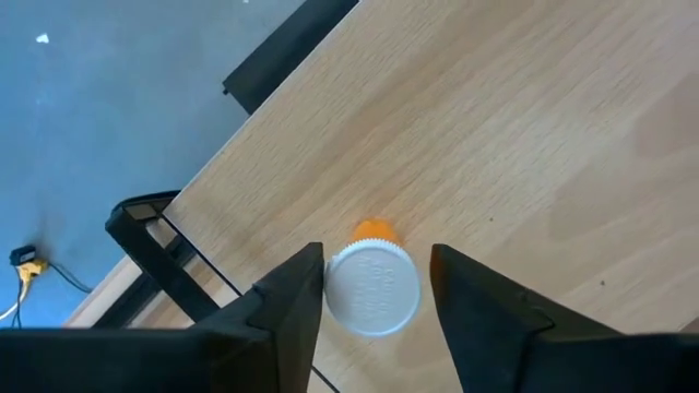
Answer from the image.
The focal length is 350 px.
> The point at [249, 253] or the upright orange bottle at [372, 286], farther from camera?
the point at [249, 253]
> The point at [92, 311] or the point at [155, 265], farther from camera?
the point at [92, 311]
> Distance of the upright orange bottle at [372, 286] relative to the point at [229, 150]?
9.9 cm
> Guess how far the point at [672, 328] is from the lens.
14.8 cm
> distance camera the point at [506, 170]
14.5 cm
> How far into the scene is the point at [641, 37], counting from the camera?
13.8 cm
